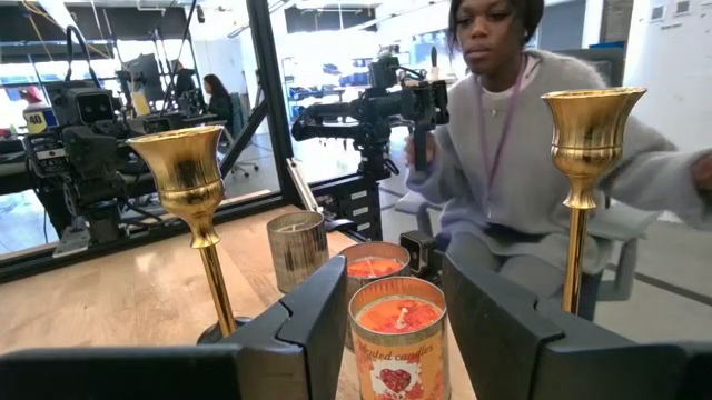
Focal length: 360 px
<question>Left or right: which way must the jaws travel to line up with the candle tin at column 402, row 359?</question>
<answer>right</answer>
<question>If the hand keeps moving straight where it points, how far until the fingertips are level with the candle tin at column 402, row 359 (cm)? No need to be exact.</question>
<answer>10 centimetres</answer>
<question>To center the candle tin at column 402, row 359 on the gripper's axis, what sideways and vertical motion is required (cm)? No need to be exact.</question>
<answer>right by 2 centimetres, then down by 13 centimetres</answer>
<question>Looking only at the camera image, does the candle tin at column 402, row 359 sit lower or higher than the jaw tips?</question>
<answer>lower</answer>
